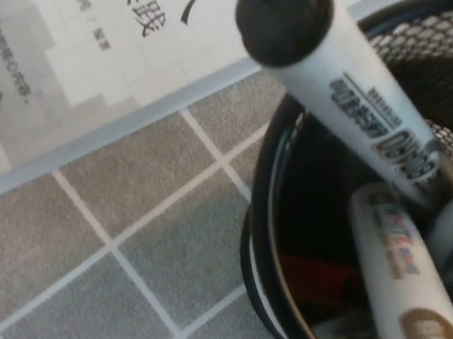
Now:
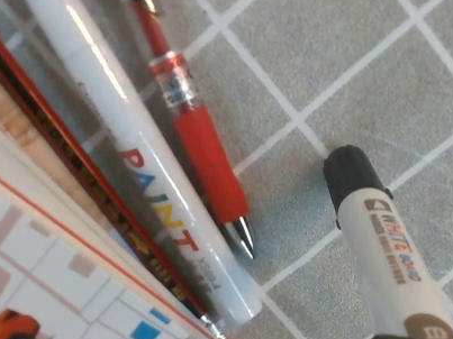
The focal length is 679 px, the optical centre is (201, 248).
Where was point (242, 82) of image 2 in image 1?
out of view
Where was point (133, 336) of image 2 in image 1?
out of view
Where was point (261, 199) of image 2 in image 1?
out of view
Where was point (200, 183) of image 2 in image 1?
out of view
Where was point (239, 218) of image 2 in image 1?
out of view
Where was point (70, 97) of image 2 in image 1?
out of view
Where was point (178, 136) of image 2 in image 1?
out of view
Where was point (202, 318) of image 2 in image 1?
out of view
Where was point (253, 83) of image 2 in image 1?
out of view
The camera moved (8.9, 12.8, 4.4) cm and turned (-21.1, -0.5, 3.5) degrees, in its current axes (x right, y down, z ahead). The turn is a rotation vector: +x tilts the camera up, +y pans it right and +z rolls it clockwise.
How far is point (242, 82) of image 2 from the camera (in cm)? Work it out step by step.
Match in image 1: out of view, so can't triangulate
Depth ≈ 21.8 cm
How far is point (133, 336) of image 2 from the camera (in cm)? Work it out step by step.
Match in image 1: out of view, so can't triangulate
Depth ≈ 20.1 cm
